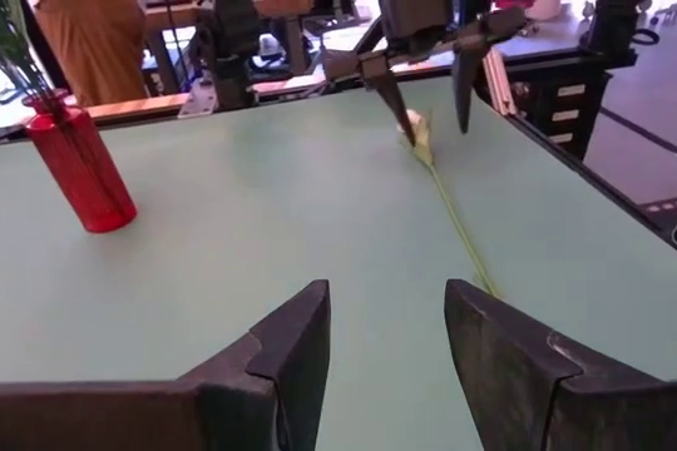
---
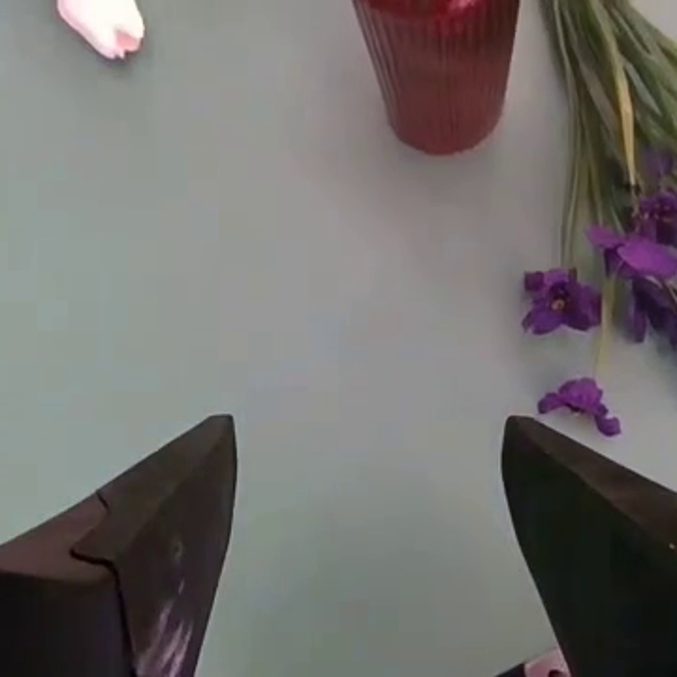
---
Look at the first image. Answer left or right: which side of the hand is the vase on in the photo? left
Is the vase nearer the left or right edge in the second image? right
